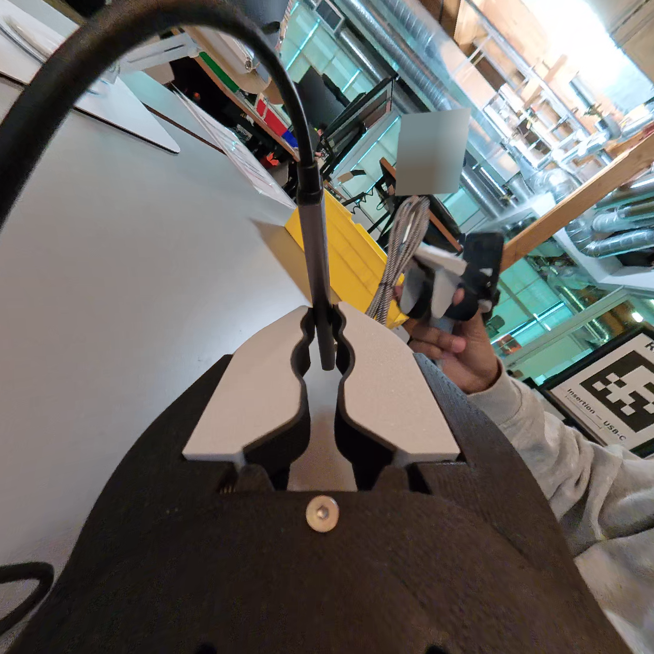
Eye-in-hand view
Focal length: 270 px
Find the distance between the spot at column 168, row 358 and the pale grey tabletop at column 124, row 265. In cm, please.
7.5

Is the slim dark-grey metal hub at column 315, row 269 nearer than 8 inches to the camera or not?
Yes

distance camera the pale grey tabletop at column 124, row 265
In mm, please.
180

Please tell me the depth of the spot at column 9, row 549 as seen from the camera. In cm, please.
8.0

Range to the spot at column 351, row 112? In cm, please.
108.1

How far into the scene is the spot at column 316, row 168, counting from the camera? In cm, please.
8.7

